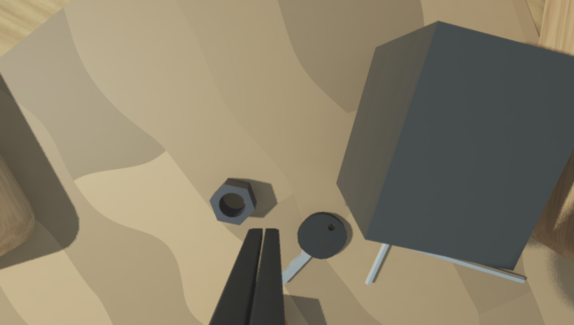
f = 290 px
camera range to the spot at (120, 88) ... 13.5 centimeters
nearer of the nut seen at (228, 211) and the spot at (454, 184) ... the spot at (454, 184)
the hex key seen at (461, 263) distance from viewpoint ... 15.5 centimeters
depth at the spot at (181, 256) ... 15.8 centimeters
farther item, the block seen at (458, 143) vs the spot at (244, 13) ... the spot at (244, 13)
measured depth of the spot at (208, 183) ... 14.7 centimeters
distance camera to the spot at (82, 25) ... 12.8 centimeters
